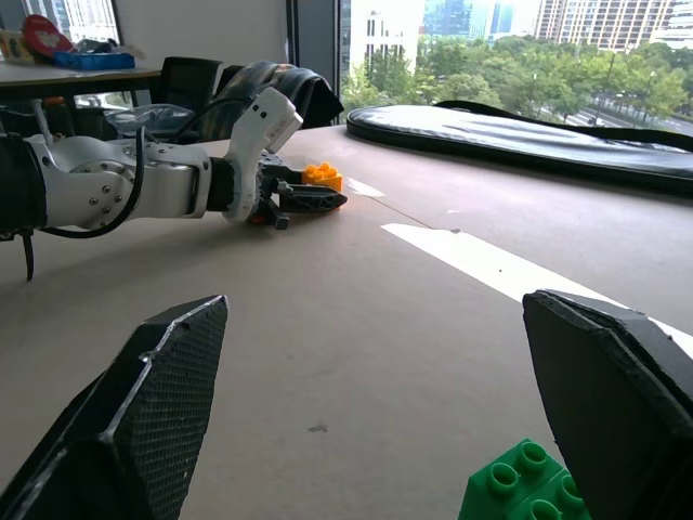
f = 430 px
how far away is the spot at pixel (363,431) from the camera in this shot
211 mm

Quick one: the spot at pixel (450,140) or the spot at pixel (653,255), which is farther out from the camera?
The spot at pixel (450,140)

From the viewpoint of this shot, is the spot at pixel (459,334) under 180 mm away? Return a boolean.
False

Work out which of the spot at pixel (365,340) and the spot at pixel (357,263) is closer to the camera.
The spot at pixel (365,340)

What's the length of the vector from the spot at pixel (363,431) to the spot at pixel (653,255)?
331 mm

